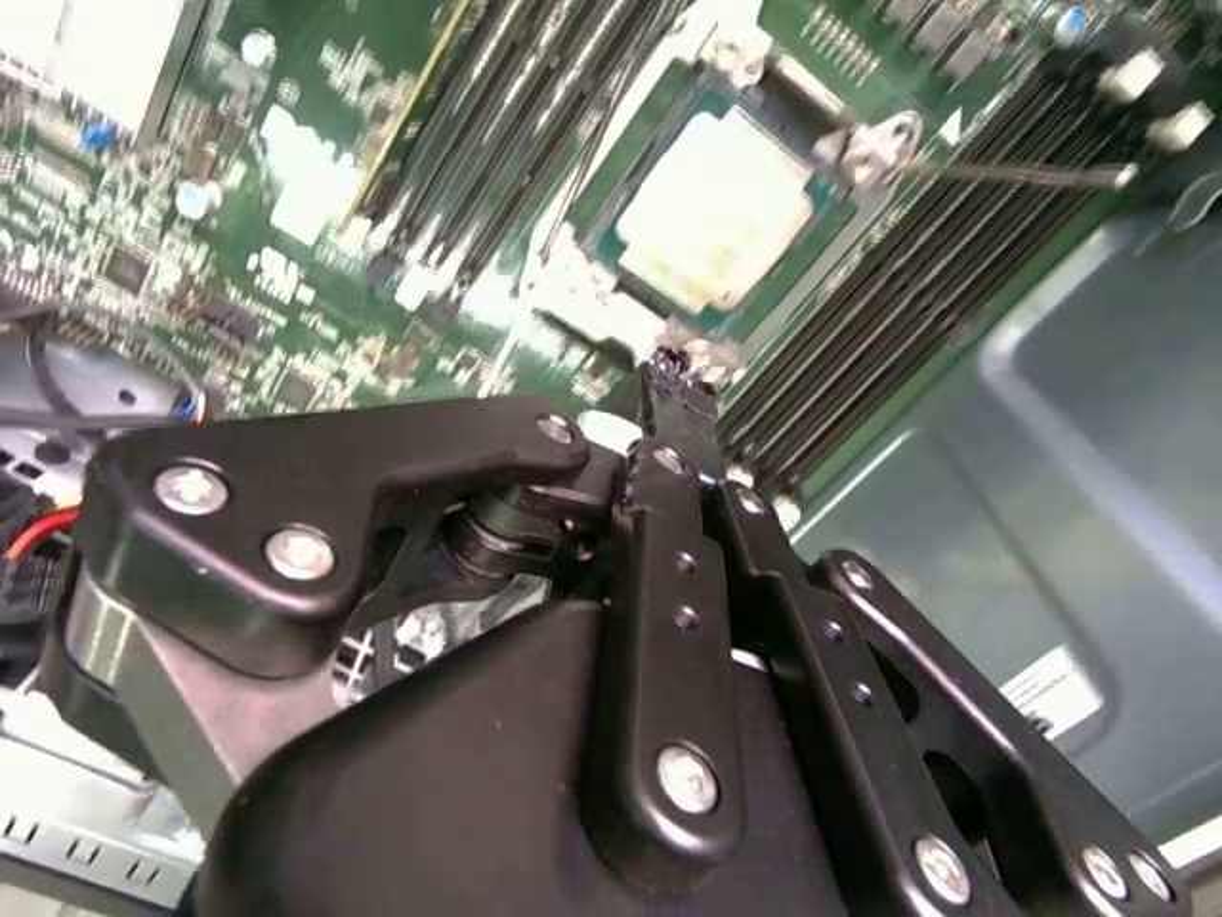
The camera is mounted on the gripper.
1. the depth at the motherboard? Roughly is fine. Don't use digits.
eight inches
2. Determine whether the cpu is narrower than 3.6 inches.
yep
